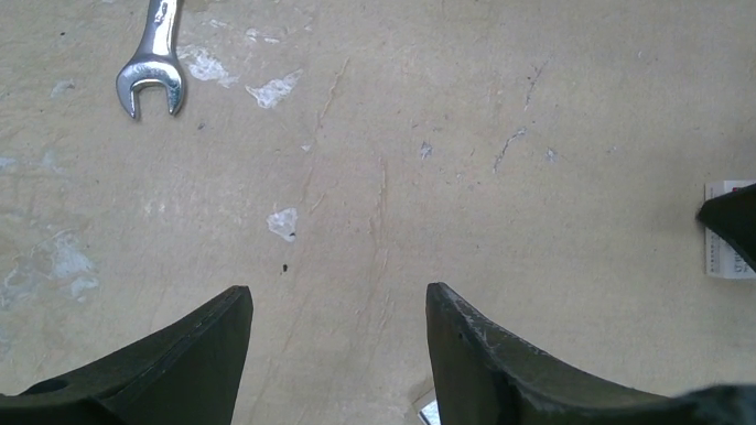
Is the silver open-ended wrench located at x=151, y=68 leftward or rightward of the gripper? Confirmed: left.
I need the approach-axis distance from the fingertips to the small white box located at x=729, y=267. 7.9 centimetres ahead.
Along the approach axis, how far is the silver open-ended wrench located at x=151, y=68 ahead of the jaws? I'd say 13.5 centimetres.
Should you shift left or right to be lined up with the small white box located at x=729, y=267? That's right.
